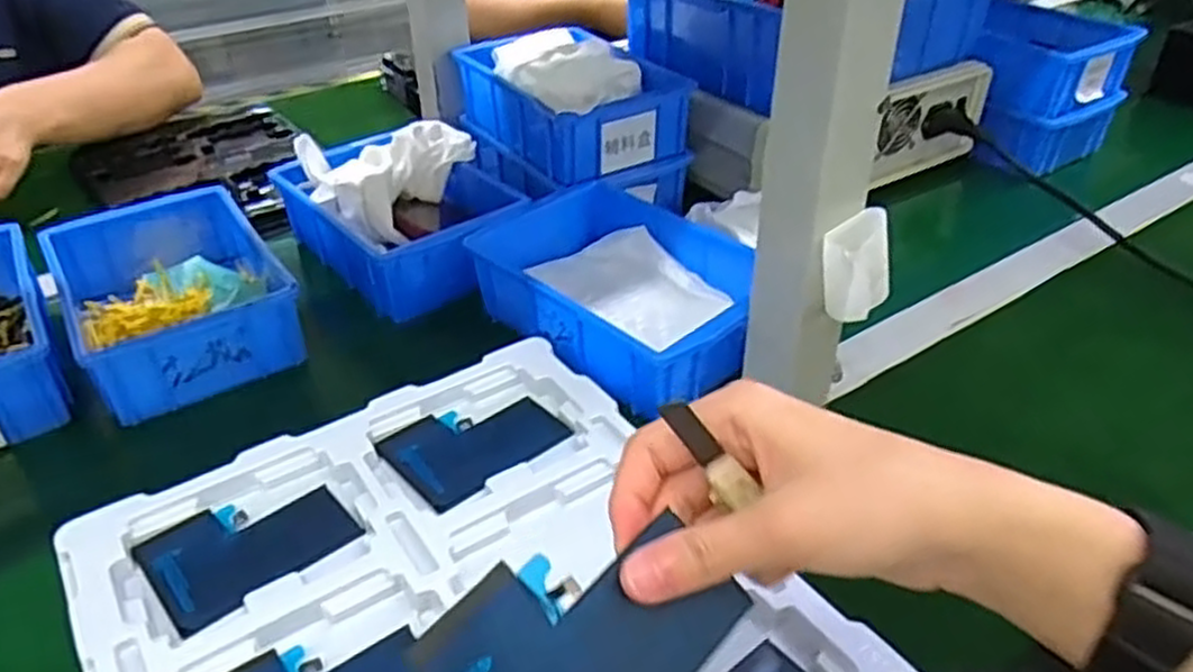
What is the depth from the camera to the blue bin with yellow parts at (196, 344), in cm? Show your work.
Edges: (70, 350), (292, 275)
True size across the view: about 17.1 cm
Size in pixels = sqrt((292 - 70)^2 + (350 - 275)^2) = 234 px
Focal length: about 830 px
Depth = focal length * true size / size in pixels = 830 * 17.1 / 234 = 60.7 cm
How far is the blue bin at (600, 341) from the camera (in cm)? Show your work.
Edges: (508, 218), (737, 377)
True size across the view: about 19.8 cm
Size in pixels = sqrt((737 - 508)^2 + (377 - 218)^2) = 279 px
Depth = focal length * true size / size in pixels = 830 * 19.8 / 279 = 58.9 cm
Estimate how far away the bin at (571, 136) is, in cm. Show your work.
Edges: (461, 99), (687, 137)
True size across the view: about 20.2 cm
Size in pixels = sqrt((687 - 461)^2 + (137 - 99)^2) = 229 px
Depth = focal length * true size / size in pixels = 830 * 20.2 / 229 = 73.2 cm
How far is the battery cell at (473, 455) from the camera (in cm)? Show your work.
Edges: (375, 449), (572, 430)
True size across the view: about 11.2 cm
Size in pixels = sqrt((572 - 375)^2 + (449 - 430)^2) = 198 px
Depth = focal length * true size / size in pixels = 830 * 11.2 / 198 = 46.9 cm
